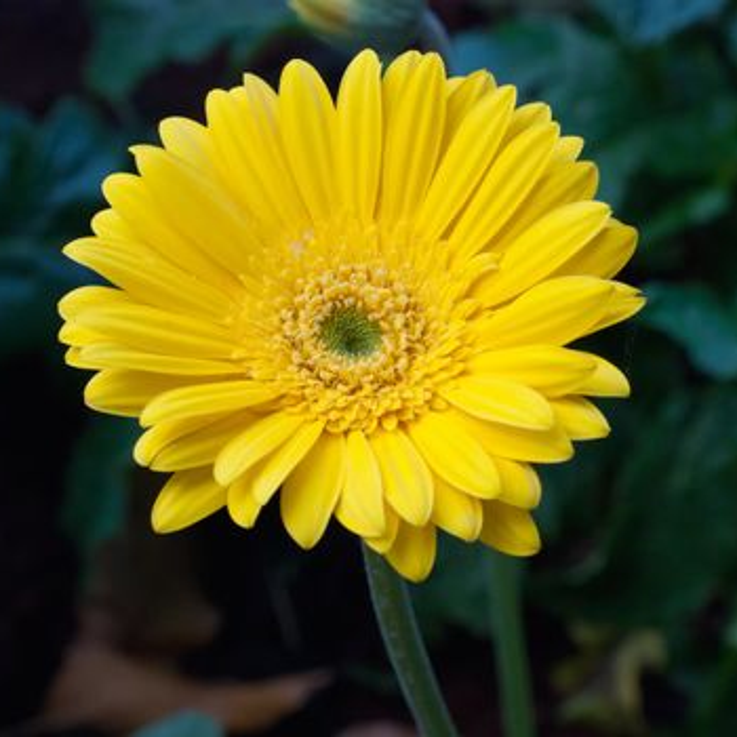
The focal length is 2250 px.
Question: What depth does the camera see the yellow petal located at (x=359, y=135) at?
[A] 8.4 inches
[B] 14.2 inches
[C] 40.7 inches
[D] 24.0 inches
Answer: [B] 14.2 inches

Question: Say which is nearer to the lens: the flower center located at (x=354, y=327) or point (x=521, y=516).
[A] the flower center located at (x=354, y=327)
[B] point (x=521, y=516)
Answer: [B] point (x=521, y=516)

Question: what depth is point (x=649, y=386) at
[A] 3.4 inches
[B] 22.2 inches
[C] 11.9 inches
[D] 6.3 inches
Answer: [B] 22.2 inches

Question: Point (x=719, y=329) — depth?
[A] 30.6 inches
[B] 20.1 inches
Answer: [B] 20.1 inches

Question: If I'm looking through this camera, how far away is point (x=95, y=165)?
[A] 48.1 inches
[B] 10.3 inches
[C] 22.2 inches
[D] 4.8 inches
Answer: [C] 22.2 inches

